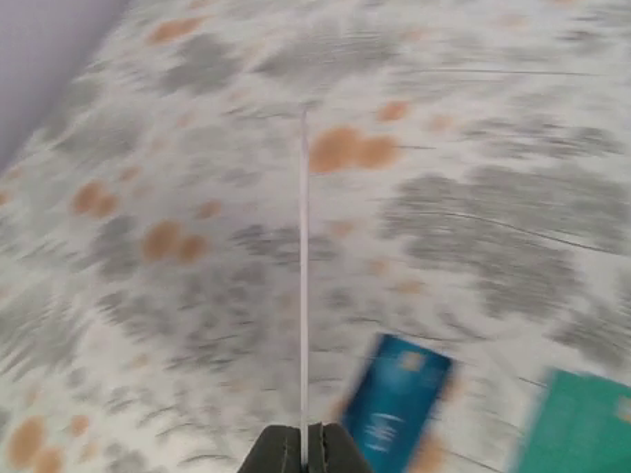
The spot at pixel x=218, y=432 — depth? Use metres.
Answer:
0.385 metres
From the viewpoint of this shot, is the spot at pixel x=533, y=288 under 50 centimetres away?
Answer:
yes
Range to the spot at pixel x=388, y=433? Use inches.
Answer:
13.0 inches
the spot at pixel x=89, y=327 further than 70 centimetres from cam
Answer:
no
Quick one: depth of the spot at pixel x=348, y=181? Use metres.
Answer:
0.444 metres
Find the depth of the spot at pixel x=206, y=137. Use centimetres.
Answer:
56.1 centimetres
